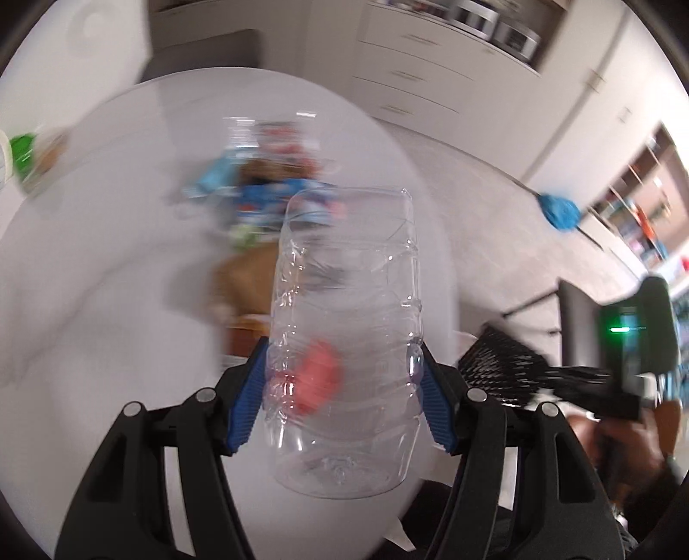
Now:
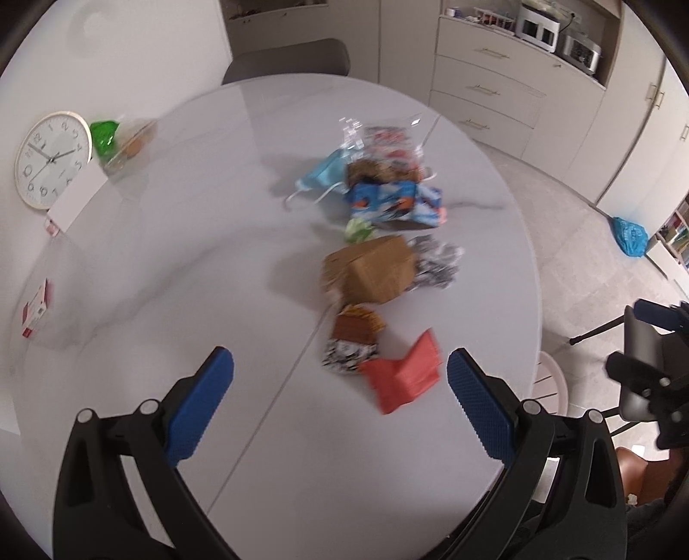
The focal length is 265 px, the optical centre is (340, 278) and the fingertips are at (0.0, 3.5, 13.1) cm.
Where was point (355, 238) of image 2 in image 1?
[240, 245]
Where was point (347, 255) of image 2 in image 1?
[232, 264]
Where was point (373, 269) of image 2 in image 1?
[254, 281]
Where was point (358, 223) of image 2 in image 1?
[243, 227]
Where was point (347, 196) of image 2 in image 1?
[236, 199]
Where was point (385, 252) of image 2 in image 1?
[269, 258]
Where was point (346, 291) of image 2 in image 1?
[234, 302]
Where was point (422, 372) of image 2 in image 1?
[321, 380]
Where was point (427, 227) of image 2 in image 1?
[319, 226]
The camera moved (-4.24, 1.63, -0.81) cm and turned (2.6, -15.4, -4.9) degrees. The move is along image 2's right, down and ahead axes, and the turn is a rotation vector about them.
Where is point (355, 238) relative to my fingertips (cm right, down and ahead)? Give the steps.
In image 1: (240, 245)
Lens distortion: too large to triangulate
Depth ≈ 30.0 cm
Right of the camera = (x − centre x) × depth / focal length = (355 − 340) × 30.0 / 265 = 1.7 cm
Down from the camera = (y − centre y) × depth / focal length = (238 − 278) × 30.0 / 265 = -4.5 cm
From the fingertips = (right, down, depth) − fingertips = (1.7, -4.5, 30.0) − (0.0, 3.5, 13.1) = (1.7, -8.0, 16.9) cm
If I closed now, would that point be between the fingertips? no
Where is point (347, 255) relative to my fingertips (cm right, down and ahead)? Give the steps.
In image 1: (232, 264)
Lens distortion: too large to triangulate
Depth ≈ 25.9 cm
Right of the camera = (x − centre x) × depth / focal length = (347 − 340) × 25.9 / 265 = 0.7 cm
Down from the camera = (y − centre y) × depth / focal length = (255 − 278) × 25.9 / 265 = -2.2 cm
From the fingertips = (right, down, depth) − fingertips = (0.7, -2.2, 25.9) − (0.0, 3.5, 13.1) = (0.7, -5.7, 12.8) cm
If I closed now, would that point be between the fingertips? no
